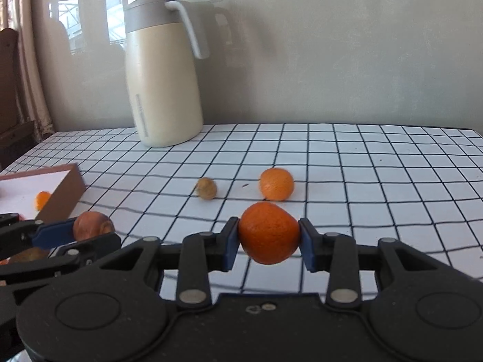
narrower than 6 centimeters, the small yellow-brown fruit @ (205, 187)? Yes.
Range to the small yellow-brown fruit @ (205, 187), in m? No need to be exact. About 0.29 meters.
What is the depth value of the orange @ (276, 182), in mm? About 274 millimeters.
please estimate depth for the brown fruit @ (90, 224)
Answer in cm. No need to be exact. About 15 centimeters.
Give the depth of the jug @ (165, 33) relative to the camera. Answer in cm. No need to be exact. About 36 centimeters.
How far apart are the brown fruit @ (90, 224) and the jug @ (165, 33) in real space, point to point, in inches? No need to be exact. About 13 inches.
